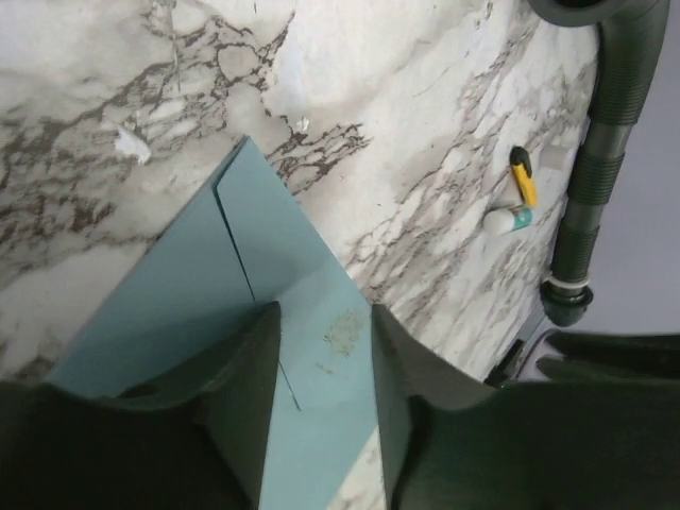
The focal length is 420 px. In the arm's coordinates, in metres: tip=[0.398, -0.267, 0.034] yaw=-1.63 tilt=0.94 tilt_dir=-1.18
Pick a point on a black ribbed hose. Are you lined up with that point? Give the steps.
Black ribbed hose: pixel (631, 26)
Where the gripper would land if lowered vertically: (288, 294)
Error right in the picture ≈ 0.349 m
Error up in the picture ≈ 0.090 m
Picture right, in the arm's axes = (cos(yaw), sin(yaw)) = (cos(-1.63), sin(-1.63)) = (-0.059, -0.998)
Picture up, in the arm's axes = (-sin(yaw), cos(yaw)) = (0.998, -0.059)
Move = error right * picture right + error up * picture up = 0.349 * (-0.059, -0.998) + 0.090 * (0.998, -0.059) = (0.069, -0.354) m
Goal = tip + move = (0.398, -0.267) + (0.069, -0.354) = (0.467, -0.621) m
Length of the move = sqrt(0.069^2 + (-0.354)^2) = 0.361 m
Lined up (within 0.02 m)? 0.361 >= 0.02, so no
